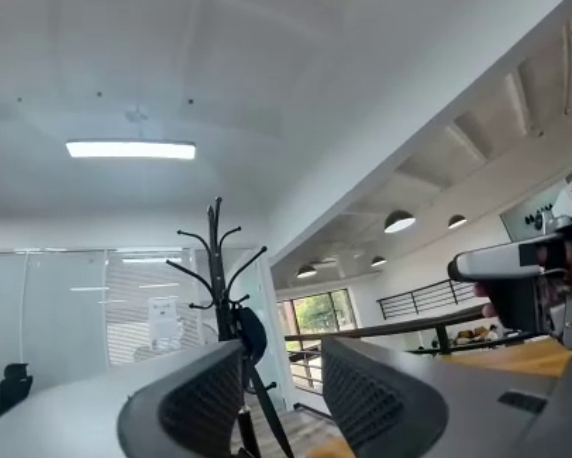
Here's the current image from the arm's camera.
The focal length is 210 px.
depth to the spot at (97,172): 2.29 m
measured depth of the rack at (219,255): 0.77 m
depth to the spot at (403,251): 6.76 m
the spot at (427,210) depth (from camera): 5.84 m
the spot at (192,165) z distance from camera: 2.93 m
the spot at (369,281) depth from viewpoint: 7.78 m
